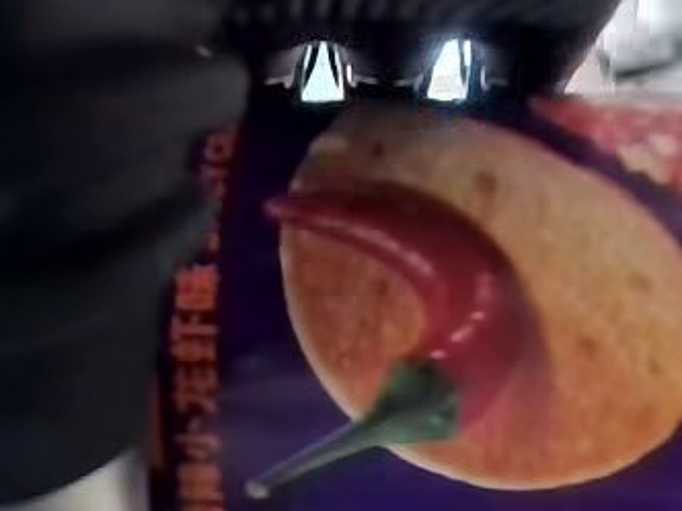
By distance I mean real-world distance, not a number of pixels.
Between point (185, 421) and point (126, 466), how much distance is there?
12 millimetres

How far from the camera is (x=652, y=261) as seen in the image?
7.9cm

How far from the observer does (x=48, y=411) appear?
0.056 metres

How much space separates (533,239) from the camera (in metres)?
0.080

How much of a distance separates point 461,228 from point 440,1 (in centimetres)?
2.5

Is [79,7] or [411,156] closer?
[79,7]

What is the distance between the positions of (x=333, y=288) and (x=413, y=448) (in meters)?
0.022

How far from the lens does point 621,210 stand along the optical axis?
8.1 centimetres

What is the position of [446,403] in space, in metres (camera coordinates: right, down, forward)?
(0.013, 0.018, 0.075)

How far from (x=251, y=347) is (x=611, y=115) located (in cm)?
5.4

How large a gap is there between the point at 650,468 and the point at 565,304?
0.072 feet

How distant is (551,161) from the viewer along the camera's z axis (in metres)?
0.083

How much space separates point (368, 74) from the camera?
0.095m

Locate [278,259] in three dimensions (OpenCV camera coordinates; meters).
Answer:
(-0.008, 0.001, 0.078)

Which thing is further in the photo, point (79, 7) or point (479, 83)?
point (479, 83)

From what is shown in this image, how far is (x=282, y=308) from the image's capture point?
0.077m

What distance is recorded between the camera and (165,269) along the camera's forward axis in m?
0.061

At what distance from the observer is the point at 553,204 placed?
0.081 meters

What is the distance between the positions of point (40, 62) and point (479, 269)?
5.3cm

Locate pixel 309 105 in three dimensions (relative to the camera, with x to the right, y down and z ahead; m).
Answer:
(-0.005, -0.020, 0.088)

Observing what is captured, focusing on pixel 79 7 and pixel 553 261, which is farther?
pixel 553 261
